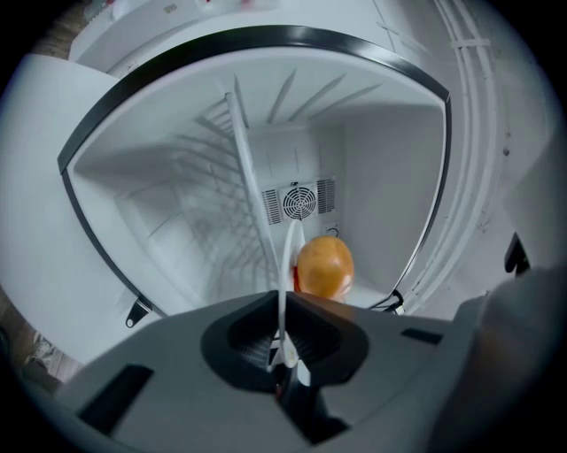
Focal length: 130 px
1. Next: the fan vent @ [300, 203] or the bun @ [324, 266], which is closer to the camera? Answer in a sentence.
Comparing the fan vent @ [300, 203] and the bun @ [324, 266], the smaller distance from the camera belongs to the bun.
2. Next: the surface at [170, 301] or the surface at [332, 220], which is closer to the camera? Answer in a sentence.
Comparing the surface at [170, 301] and the surface at [332, 220], the smaller distance from the camera belongs to the surface at [170, 301].
3. Next: the surface at [394, 147] or the surface at [301, 193], which is closer to the camera? Answer in a sentence.
Comparing the surface at [394, 147] and the surface at [301, 193], the smaller distance from the camera belongs to the surface at [394, 147].
4. Next: the surface at [253, 219] or the surface at [343, 240], which is closer to the camera? Answer in a sentence.
Comparing the surface at [253, 219] and the surface at [343, 240], the smaller distance from the camera belongs to the surface at [253, 219].
5. From this vantage point, how far off is the surface at [325, 211]? Answer in a sentence.
The surface at [325, 211] appears at a camera distance of 13.5 in.
6. Straight-line distance, the surface at [394, 147] to the bun @ [324, 266]? Answer in a sentence.
A straight line from the surface at [394, 147] to the bun @ [324, 266] would be 8.5 in long.
7. how far the surface at [253, 219] from the fan vent @ [300, 203]
Answer in a sentence.
Going straight from the surface at [253, 219] to the fan vent @ [300, 203] covers 4.7 in.
